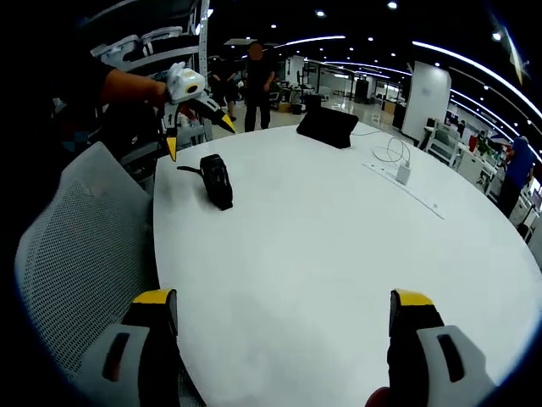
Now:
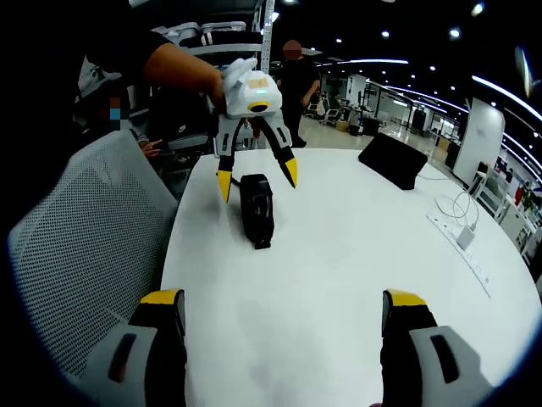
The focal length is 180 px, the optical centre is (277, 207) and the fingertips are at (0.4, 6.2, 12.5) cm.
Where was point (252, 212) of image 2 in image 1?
[214, 181]
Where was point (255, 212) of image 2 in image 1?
[216, 180]
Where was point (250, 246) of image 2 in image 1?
[216, 210]
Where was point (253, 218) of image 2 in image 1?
[215, 186]
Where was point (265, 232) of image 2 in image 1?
[227, 197]
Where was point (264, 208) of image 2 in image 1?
[222, 176]
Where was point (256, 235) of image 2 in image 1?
[220, 200]
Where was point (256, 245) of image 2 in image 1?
[222, 208]
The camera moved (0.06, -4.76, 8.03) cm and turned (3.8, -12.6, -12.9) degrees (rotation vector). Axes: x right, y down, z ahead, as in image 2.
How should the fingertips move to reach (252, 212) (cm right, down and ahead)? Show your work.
In image 1: (214, 181)
Lens distortion: too large to triangulate
Estimated depth ≈ 25.3 cm
Right of the camera = (x - centre x) · depth / focal length = (252 - 277) · 25.3 / 180 = -3.5 cm
Down from the camera = (y - centre y) · depth / focal length = (212 - 207) · 25.3 / 180 = 0.7 cm
From the fingertips = (right, down, depth) - fingertips = (-3.5, 0.7, 25.3) - (0.4, 6.2, 12.5) = (-3.9, -5.5, 12.8) cm
If I closed now, would that point be between the fingertips? no
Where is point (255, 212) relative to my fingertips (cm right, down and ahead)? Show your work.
In image 1: (216, 180)
Lens distortion: too large to triangulate
Estimated depth ≈ 25.2 cm
Right of the camera ≈ -3.2 cm
Down from the camera ≈ 0.6 cm
From the fingertips = (right, down, depth) - fingertips = (-3.2, 0.6, 25.2) - (0.4, 6.2, 12.5) = (-3.6, -5.6, 12.7) cm
If I closed now, would that point be between the fingertips? no
